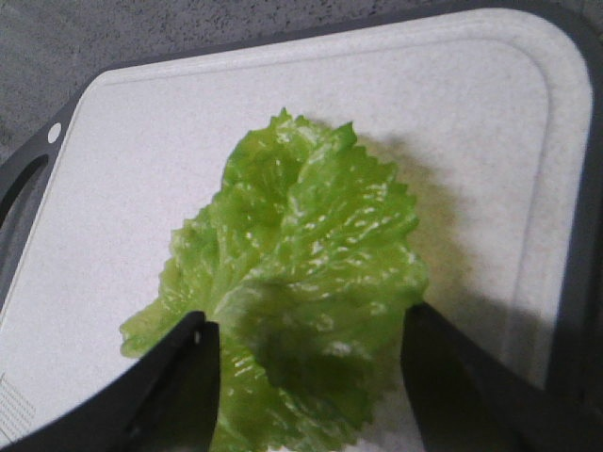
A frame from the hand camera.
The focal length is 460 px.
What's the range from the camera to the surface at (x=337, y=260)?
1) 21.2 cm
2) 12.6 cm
2
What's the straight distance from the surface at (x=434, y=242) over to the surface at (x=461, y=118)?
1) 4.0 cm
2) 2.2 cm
1
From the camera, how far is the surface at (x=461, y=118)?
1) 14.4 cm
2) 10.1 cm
1
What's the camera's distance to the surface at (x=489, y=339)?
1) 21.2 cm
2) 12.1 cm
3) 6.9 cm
2
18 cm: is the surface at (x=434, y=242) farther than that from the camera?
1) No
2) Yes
1
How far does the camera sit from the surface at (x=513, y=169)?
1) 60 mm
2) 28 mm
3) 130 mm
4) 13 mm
3
